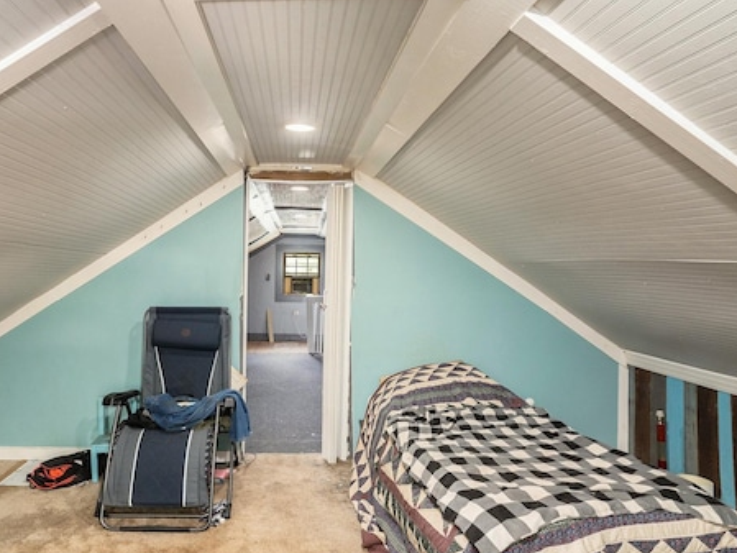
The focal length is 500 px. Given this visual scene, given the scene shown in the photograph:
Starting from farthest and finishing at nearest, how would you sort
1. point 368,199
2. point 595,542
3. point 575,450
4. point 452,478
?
point 368,199
point 575,450
point 452,478
point 595,542

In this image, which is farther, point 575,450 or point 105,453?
point 105,453

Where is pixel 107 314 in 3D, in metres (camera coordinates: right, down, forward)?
(-1.91, 0.28, 3.46)

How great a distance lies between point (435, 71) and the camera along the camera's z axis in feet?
5.97

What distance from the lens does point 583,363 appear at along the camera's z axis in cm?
393

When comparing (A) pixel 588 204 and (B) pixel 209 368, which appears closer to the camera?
(A) pixel 588 204

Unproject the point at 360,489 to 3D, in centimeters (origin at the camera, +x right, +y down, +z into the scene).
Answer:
(-6, 128, 301)

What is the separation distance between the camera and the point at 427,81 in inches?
74.9

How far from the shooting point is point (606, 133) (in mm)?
1739

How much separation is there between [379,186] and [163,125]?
1.85 meters

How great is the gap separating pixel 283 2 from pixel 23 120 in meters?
0.94

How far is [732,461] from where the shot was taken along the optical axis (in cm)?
300

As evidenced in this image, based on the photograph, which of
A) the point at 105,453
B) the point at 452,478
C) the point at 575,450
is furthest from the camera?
the point at 105,453

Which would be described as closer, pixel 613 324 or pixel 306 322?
pixel 613 324

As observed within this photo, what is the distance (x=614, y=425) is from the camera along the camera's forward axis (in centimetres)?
397

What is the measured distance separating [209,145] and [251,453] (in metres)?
2.30

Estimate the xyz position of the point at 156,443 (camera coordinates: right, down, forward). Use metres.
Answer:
(-1.17, 0.92, 2.63)

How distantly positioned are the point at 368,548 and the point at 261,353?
6.00 metres

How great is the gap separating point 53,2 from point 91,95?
50cm

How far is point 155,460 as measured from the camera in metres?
2.58

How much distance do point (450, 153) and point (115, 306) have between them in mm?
2578

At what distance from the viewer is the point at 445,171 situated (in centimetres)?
280

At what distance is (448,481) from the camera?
2.07m
